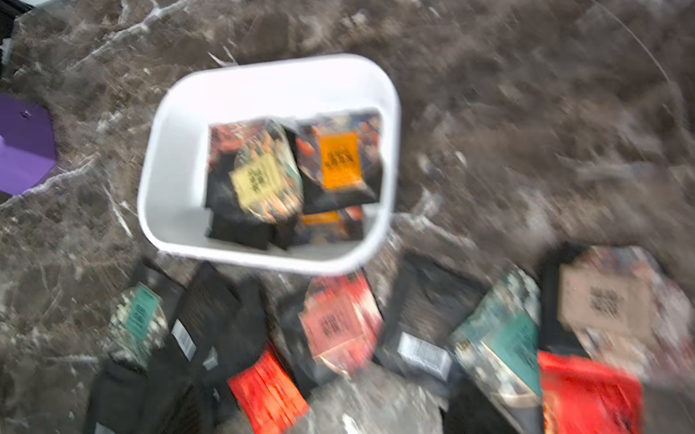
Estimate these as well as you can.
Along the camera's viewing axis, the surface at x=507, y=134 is 30 cm out.
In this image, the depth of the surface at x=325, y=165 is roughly 33 cm.
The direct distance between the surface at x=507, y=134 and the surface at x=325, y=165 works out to 15 cm.
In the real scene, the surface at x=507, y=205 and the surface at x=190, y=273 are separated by 31 cm, point to point.
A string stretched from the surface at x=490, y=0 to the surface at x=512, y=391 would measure 30 cm.
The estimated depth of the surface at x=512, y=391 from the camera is 27 cm.
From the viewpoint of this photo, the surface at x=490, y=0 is 33 cm away.
